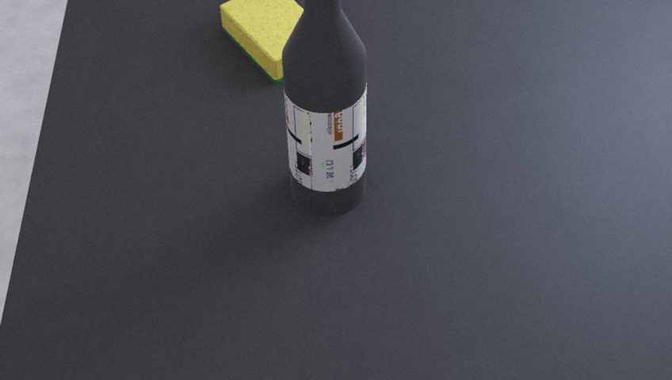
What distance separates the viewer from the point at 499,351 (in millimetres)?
1014

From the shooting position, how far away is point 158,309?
1.049 m

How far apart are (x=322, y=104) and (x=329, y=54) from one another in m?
0.052

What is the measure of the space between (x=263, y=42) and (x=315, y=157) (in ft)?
0.747

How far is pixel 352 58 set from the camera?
3.198ft

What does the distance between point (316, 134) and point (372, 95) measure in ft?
0.707

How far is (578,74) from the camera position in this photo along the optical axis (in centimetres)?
124.0

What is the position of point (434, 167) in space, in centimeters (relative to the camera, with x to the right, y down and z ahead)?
(10.2, -2.3, 115.7)

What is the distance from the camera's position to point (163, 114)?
121.2cm

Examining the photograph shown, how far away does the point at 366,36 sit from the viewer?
1286mm

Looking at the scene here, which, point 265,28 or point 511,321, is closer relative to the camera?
point 511,321

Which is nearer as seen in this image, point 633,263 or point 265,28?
point 633,263

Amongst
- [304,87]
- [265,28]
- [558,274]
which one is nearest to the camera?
[304,87]

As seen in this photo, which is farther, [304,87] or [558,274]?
[558,274]

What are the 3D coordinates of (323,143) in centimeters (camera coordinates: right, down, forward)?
(-1.1, -4.3, 103.3)

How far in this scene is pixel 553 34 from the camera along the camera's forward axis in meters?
1.283

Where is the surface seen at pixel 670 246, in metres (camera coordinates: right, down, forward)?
(0.325, 0.055, 1.087)

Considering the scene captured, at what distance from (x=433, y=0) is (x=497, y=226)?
1.127 ft

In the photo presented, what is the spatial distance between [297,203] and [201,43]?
26.7 cm

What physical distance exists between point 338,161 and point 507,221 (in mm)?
186

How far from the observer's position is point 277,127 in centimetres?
119.6

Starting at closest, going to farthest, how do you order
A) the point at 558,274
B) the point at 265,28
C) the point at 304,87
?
the point at 304,87 < the point at 558,274 < the point at 265,28

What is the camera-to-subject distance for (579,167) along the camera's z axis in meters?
1.154
